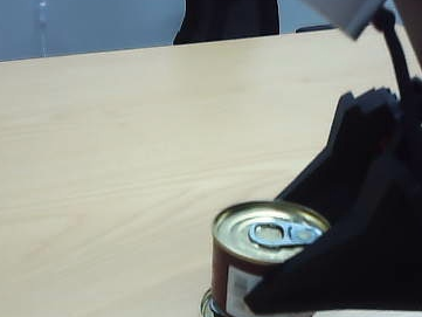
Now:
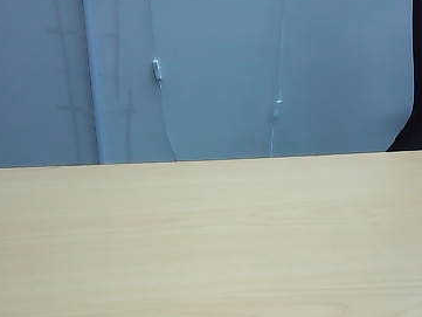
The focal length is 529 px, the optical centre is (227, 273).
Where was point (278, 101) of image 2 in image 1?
[43, 4]
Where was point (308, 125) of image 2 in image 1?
[82, 31]
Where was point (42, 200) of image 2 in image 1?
out of view
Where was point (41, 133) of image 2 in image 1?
out of view
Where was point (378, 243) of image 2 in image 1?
[124, 144]
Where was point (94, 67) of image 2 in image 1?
out of view
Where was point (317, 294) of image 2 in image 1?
[51, 205]
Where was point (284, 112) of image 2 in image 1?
[52, 17]
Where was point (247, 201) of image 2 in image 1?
out of view
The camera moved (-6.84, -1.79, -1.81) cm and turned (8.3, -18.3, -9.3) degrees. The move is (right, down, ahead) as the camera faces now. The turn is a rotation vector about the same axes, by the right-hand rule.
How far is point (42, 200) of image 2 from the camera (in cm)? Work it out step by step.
Same point in image 1: out of view, so can't triangulate
Estimated depth ≈ 60.2 cm
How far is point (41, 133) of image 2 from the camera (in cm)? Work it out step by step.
Same point in image 1: out of view, so can't triangulate
Estimated depth ≈ 184.9 cm
